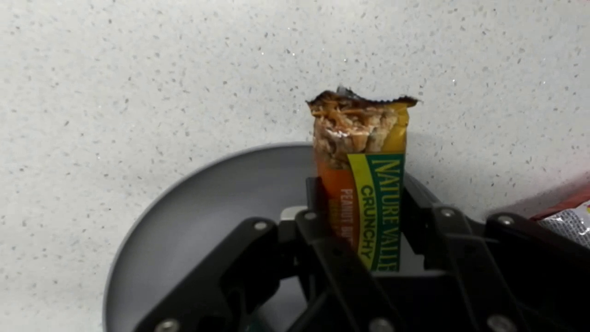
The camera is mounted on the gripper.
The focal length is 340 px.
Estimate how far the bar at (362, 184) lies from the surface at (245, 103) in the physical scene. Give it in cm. roughly 10.0 cm
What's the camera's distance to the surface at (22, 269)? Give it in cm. roughly 22.9 cm
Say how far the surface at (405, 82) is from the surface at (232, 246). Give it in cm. roughly 16.8 cm
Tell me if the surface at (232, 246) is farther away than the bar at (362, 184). no
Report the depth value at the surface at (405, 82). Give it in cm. roughly 22.3 cm
